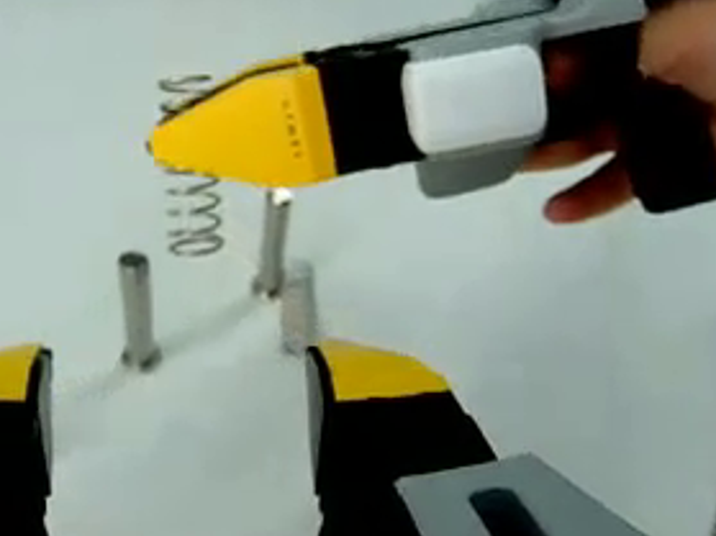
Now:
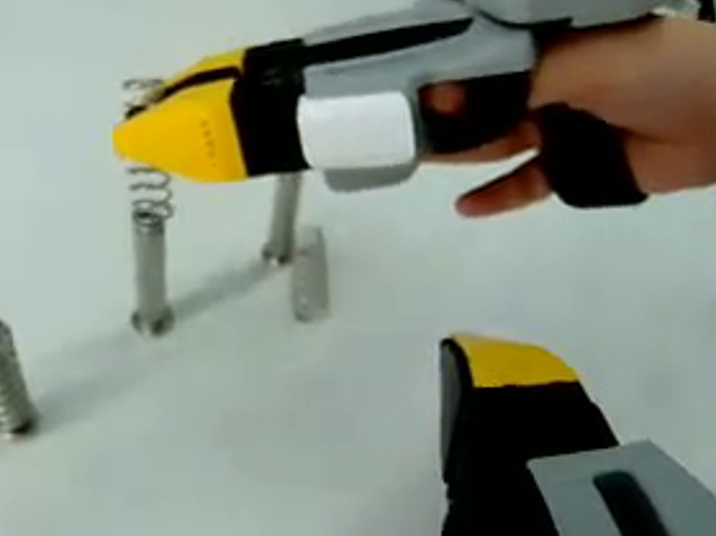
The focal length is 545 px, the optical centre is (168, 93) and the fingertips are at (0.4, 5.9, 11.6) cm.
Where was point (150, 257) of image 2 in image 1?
[136, 298]
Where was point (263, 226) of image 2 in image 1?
[252, 261]
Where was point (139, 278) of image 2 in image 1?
[127, 318]
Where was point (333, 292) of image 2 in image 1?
[321, 324]
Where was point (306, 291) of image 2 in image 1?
[296, 324]
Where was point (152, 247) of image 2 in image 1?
[138, 288]
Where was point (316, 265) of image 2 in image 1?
[306, 297]
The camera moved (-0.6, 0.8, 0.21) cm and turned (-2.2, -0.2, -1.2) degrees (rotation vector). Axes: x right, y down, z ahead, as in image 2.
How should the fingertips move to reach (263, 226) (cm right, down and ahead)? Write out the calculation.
In image 1: (252, 261)
Lens distortion: small
Corrected for the turn = (252, 261) rotated by (2.2, 0.2, 1.2) degrees = (250, 240)
Disparity in y = 240 - 226 = 14 px
Pixels from centre = 240 - 93 = 147 px
Depth = (focal length * move down - pixels from centre * move ahead) / disparity = (545 * 0.8 - 147 * 0.21) / 14 = (436 - 30.87) / 14 = 405.13 / 14 = 28.9 cm
Right of the camera ~ 5.2 cm
Down from the camera ~ 7.3 cm
Offset = (right, down, depth) - fingertips = (5.2, 7.3, 28.9) - (0.4, 5.9, 11.6) = (4.8, 1.4, 17.3) cm
Between the fingers? no
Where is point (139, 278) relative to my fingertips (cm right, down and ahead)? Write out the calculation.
In image 1: (127, 318)
Lens distortion: too large to triangulate
Depth ~ 20.3 cm
Right of the camera ~ -1.1 cm
Down from the camera ~ 7.2 cm
Offset = (right, down, depth) - fingertips = (-1.1, 7.2, 20.3) - (0.4, 5.9, 11.6) = (-1.5, 1.3, 8.7) cm
Between the fingers? no
